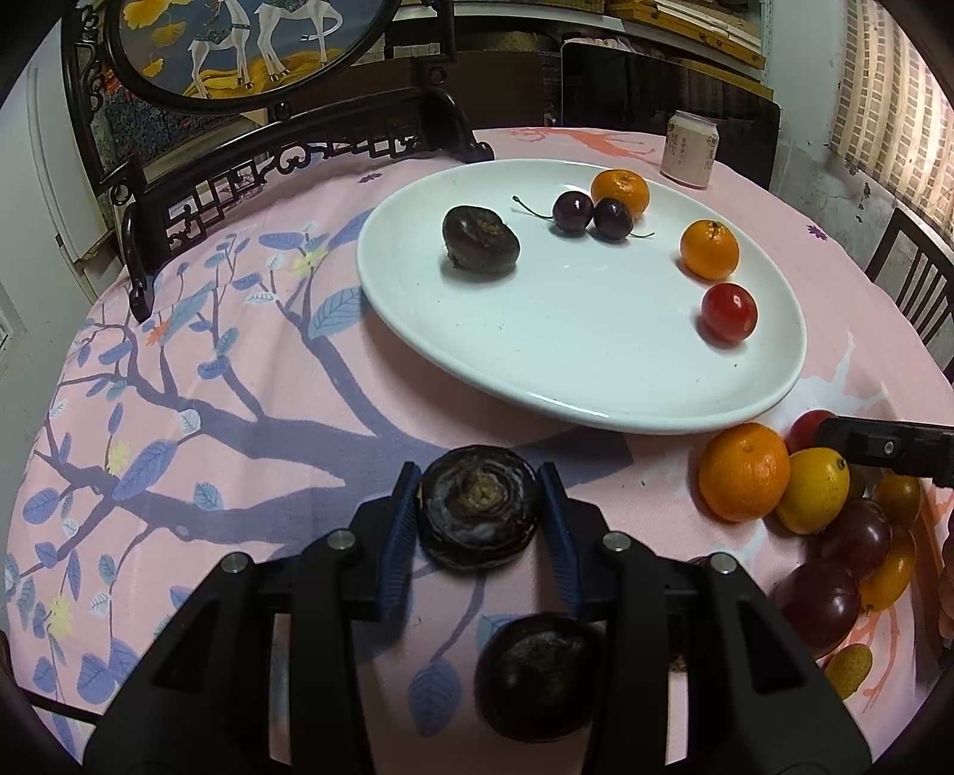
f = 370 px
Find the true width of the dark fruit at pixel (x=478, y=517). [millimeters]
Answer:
35
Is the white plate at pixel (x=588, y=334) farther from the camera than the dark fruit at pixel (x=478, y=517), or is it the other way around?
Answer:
white plate
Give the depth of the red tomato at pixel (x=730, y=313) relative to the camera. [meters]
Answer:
0.145
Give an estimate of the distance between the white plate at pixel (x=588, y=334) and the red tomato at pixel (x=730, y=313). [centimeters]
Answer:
7.5
